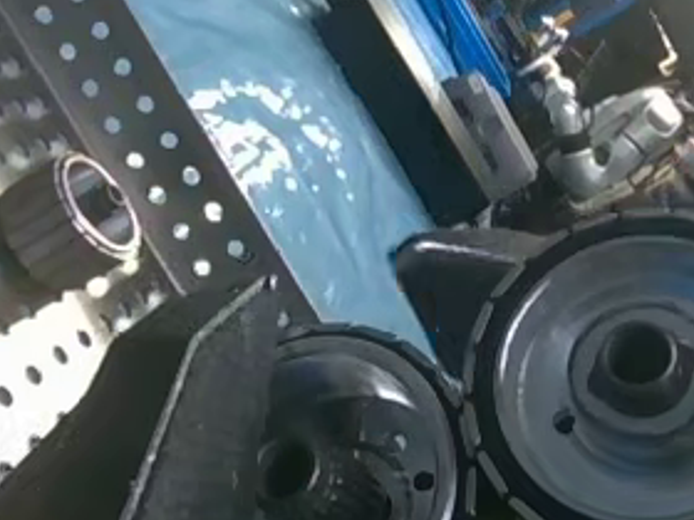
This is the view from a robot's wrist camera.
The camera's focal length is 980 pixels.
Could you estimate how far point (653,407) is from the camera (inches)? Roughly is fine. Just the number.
4
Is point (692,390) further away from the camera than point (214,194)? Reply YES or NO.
NO
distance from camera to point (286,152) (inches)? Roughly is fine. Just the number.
21
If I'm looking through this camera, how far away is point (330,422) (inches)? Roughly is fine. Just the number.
4
